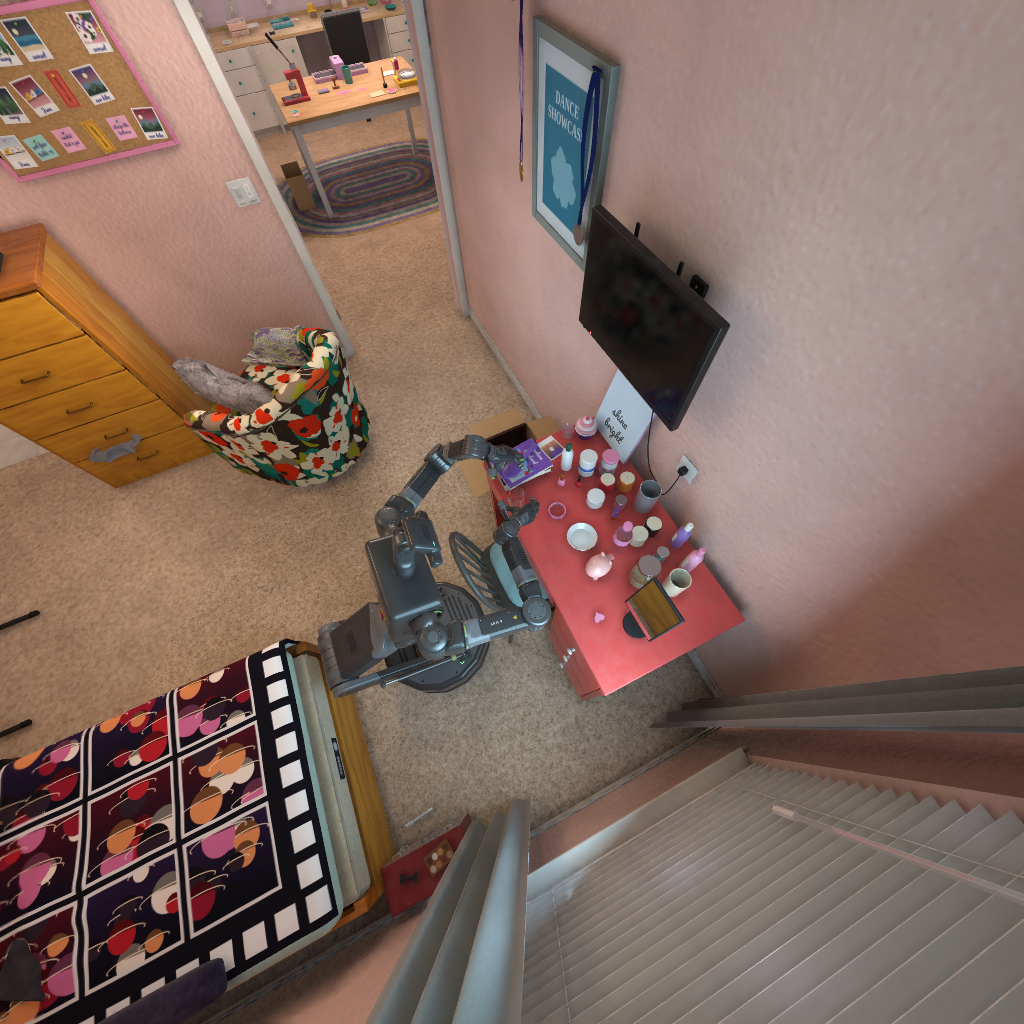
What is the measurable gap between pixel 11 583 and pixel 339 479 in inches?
78.35

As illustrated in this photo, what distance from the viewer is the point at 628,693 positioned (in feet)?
6.766

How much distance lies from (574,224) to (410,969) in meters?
2.073

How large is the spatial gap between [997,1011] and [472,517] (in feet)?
7.562

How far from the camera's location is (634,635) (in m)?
1.445

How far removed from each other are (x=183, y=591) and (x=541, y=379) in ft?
8.088

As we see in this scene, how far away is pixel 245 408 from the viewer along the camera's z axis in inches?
87.94

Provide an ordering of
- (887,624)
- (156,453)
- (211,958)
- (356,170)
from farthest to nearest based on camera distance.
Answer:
(356,170) > (156,453) > (211,958) > (887,624)

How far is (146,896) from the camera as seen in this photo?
132.1cm

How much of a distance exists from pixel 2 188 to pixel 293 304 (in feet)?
4.031

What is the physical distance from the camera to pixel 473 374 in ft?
10.144

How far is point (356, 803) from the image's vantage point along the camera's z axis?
1.659m

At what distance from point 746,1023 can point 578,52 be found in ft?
6.762

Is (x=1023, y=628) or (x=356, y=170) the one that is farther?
(x=356, y=170)

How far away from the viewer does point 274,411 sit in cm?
198.8

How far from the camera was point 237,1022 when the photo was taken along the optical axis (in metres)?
1.429

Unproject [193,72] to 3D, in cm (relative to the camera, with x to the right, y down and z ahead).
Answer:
(-140.3, -193.6, 180.3)

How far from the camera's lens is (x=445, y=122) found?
2.281 metres

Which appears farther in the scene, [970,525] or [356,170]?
[356,170]

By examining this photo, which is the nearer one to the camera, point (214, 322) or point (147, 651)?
point (147, 651)

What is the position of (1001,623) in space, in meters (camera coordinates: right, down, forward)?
(0.942, 0.214, 0.787)

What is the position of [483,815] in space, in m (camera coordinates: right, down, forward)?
(-0.129, 1.377, 1.857)

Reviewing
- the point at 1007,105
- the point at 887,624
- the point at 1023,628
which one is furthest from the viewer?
the point at 887,624
